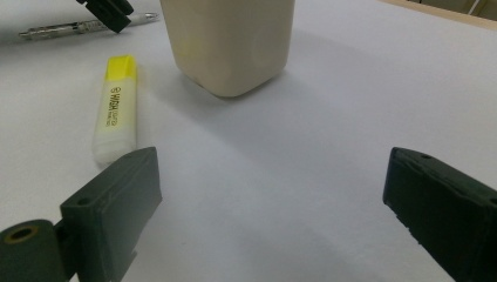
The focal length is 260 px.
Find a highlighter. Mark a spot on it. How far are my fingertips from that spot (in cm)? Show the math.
Where the fingertips would meet: pixel (268, 160), depth: about 11.2 cm
Highlighter: pixel (114, 135), depth: about 15.9 cm
Forward = object depth - fingertip depth = 15.9 - 11.2 = 4.7 cm
Right of the fingertips: about -9.2 cm
Down from the fingertips: about -1.2 cm
Distance = sqrt(forward^2 + right^2 + down^2) = sqrt(4.7^2 + (-9.2)^2 + (-1.2)^2) = 10.4 cm
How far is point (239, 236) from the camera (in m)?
0.130
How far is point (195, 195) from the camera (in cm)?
14.6
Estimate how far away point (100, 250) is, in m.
0.061
